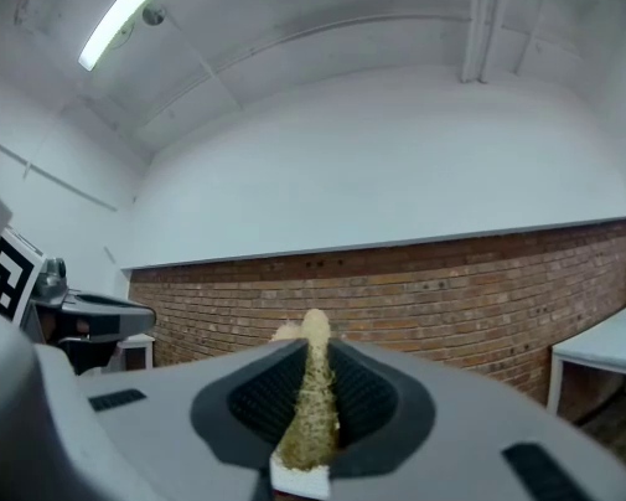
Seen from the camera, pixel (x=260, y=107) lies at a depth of 151.7 cm.
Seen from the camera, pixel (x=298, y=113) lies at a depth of 131.9 cm.
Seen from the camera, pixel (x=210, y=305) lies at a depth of 124.3 cm.
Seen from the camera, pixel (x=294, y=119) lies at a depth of 130.7 cm.
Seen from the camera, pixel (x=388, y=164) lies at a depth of 97.1 cm.
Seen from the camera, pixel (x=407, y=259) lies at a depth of 94.1 cm.
